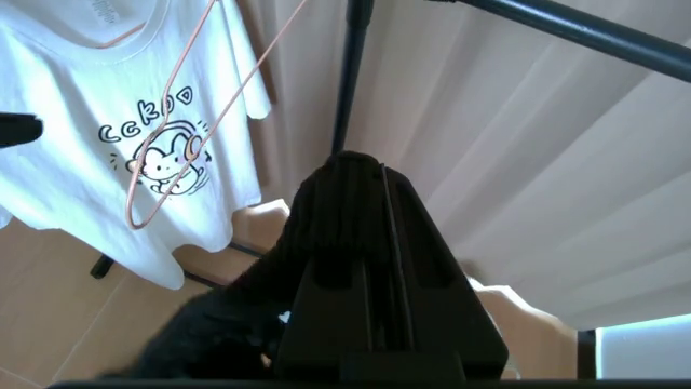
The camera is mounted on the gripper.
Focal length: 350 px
Which is further into the scene, the point at (397, 90) or the point at (676, 294)?
a. the point at (397, 90) b. the point at (676, 294)
b. the point at (676, 294)
Camera distance of the point at (543, 340)?
a. 87 centimetres b. 129 centimetres
b. 129 centimetres
From the camera's point of view, is the point at (475, 195) or the point at (120, 345) farther away?
a. the point at (475, 195) b. the point at (120, 345)
b. the point at (120, 345)
